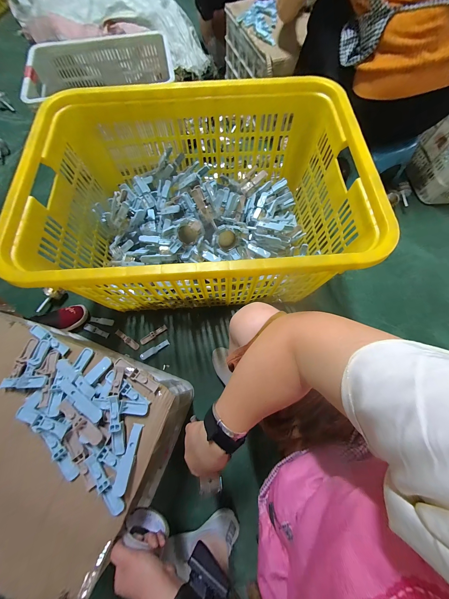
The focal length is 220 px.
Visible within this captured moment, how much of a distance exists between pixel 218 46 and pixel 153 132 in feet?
4.025

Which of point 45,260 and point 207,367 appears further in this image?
point 207,367

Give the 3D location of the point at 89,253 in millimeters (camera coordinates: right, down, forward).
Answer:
(-430, -145, 695)

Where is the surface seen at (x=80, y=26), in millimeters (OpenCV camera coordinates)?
(-727, -1376, 1099)

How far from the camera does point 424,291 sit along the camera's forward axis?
81.6cm

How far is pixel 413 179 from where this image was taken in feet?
3.410

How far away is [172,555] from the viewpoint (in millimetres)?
536

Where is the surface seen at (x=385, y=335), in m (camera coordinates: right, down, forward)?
(0.158, 0.035, 0.214)

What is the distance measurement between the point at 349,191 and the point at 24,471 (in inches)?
37.51

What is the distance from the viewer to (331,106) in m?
0.600

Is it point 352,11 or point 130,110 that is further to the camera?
point 352,11

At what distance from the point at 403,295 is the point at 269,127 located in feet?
2.488

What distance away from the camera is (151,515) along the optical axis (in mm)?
444

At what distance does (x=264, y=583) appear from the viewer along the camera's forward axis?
11.46 inches

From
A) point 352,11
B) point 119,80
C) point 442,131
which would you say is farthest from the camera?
point 119,80

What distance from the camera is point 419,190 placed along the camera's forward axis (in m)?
1.030

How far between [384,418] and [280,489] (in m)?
0.261

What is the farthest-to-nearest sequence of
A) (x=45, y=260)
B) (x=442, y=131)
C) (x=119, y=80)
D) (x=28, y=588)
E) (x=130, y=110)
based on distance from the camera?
(x=119, y=80) > (x=442, y=131) > (x=130, y=110) > (x=45, y=260) > (x=28, y=588)

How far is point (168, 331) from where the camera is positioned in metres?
0.779

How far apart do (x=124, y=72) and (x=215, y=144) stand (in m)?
0.737

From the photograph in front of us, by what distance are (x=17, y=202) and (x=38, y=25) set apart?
1.502m

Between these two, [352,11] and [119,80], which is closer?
[352,11]

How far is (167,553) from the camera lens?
536 mm
